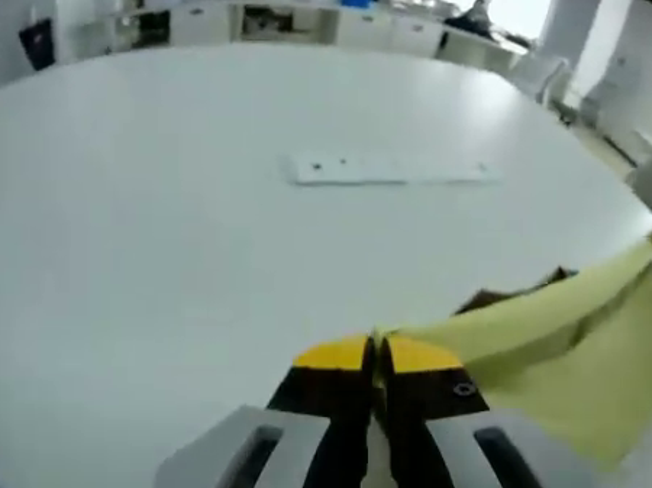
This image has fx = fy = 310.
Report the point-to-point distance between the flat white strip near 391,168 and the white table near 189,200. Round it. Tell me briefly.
That's roughly 0.23 m.
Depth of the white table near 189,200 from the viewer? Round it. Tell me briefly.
Around 0.28 m.
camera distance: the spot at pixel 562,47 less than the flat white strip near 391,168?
nope
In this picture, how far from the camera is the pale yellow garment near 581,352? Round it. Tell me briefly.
The depth is 0.18 m.
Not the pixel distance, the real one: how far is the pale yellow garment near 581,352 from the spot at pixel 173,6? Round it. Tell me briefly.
About 2.27 m, straight-line.
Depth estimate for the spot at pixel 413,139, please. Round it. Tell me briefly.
It's 0.40 m away.
